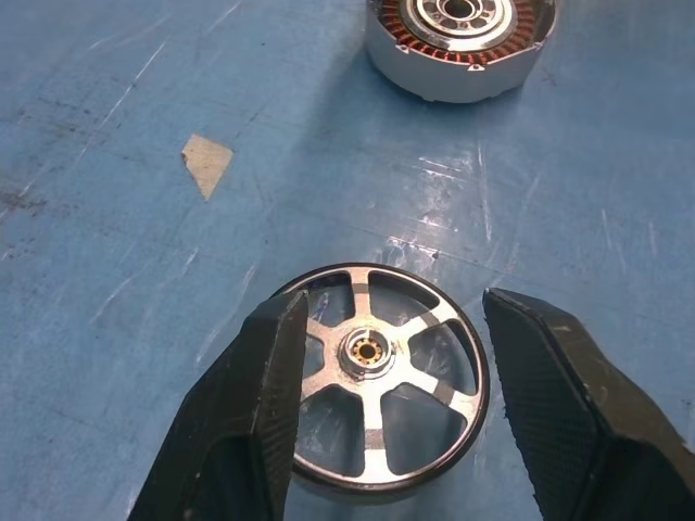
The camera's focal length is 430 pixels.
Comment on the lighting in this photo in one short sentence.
Overhead light leaves bright, glossy reflections near the middle of the photo.
Depth to point <414, 153>, please. [mm]
207 millimetres
How far does the spoked rotor seen at <379, 389> lie from the point of view of this shot? [mm]
140 millimetres
Point <232, 405> vs point <649, 228>: is the first one farther from the camera? Reply YES or NO.
NO
If I'm looking through this camera, how far away is point <521, 270>? [mm]
184 millimetres
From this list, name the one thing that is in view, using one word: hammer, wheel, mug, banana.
Wheel
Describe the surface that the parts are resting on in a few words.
A scuffed, scratched blue surface
